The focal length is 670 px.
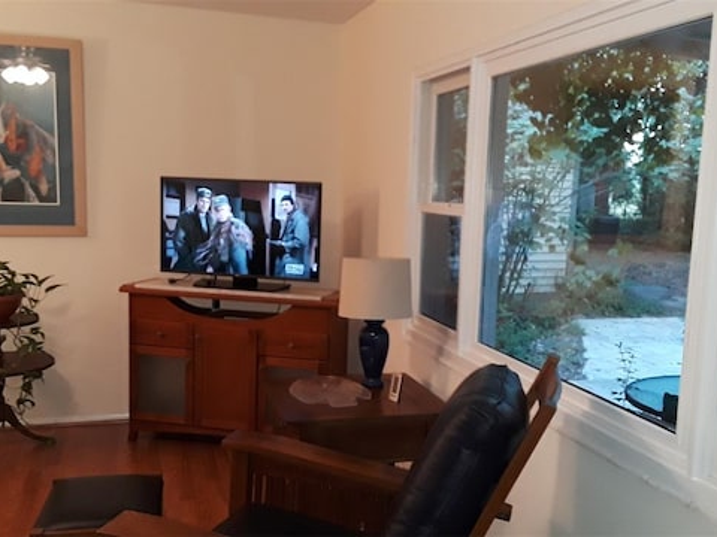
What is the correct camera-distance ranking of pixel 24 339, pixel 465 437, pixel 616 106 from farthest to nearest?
pixel 24 339 → pixel 616 106 → pixel 465 437

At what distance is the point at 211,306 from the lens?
3840mm

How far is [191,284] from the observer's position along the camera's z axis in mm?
3594

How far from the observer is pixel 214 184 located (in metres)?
3.48

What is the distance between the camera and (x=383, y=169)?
10.9ft

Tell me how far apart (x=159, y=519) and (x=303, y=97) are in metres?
2.95

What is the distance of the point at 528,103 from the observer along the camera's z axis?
2.21 metres

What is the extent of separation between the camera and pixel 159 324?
11.4ft

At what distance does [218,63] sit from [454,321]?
2.17 m

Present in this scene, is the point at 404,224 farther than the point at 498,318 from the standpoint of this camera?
Yes

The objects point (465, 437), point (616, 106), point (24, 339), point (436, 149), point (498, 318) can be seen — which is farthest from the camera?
point (24, 339)

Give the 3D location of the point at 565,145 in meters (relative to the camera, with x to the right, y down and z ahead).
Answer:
(0.64, -0.38, 2.05)

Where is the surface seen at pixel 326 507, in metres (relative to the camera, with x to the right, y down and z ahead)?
(-0.10, 0.73, 2.02)

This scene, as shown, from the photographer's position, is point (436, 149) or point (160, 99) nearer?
point (436, 149)

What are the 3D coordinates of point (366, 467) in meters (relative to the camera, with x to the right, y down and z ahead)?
(0.02, 0.55, 1.85)

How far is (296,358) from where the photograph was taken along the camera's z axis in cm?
337

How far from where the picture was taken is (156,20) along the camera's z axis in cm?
375

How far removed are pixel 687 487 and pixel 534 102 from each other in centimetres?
127

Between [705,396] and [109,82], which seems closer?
[705,396]

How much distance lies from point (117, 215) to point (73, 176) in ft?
1.02

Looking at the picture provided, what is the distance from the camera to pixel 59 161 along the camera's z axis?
3.68m

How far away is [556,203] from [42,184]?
2.85 m

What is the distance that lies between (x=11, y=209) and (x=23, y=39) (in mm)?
912
